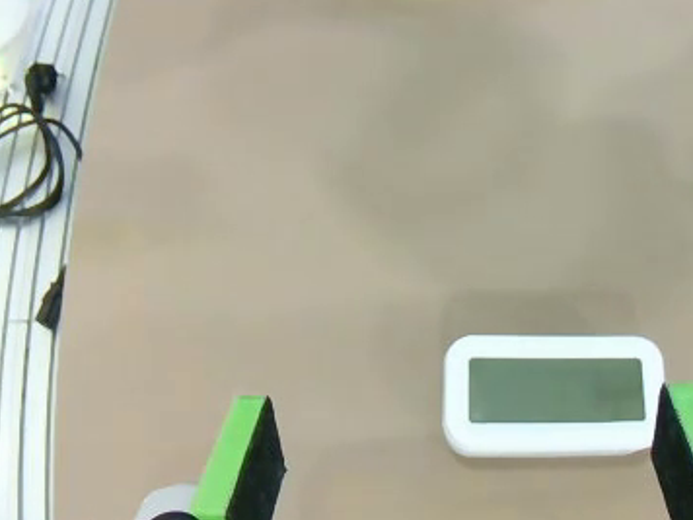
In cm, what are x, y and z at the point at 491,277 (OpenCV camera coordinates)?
(10.1, 1.3, 49.4)

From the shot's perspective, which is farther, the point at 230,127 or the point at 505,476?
the point at 230,127

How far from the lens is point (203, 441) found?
1.531ft

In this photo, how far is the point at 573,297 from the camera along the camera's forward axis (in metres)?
0.48

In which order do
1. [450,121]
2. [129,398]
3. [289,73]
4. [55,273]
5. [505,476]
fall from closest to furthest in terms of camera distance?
[505,476] → [129,398] → [450,121] → [289,73] → [55,273]

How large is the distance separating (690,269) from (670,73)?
0.19m

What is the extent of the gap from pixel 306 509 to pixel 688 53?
19.19 inches

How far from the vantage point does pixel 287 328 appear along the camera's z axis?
49.4cm

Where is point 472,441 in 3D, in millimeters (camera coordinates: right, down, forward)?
(71, 107, 404)

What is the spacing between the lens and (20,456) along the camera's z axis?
1.998 feet

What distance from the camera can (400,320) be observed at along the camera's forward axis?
0.49 meters

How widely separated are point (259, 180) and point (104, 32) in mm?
407

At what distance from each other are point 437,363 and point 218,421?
153 millimetres

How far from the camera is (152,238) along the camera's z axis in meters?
0.53

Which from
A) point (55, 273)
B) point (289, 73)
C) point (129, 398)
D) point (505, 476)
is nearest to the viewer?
point (505, 476)

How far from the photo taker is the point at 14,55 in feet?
2.61

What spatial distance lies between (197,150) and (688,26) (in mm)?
448

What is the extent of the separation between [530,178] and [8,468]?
53.7 cm

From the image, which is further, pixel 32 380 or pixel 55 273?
pixel 55 273

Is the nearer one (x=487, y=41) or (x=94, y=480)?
(x=94, y=480)

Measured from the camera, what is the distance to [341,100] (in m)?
0.57

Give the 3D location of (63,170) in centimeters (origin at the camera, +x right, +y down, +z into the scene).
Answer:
(-30.8, -9.1, 72.3)

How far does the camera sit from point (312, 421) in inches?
18.31
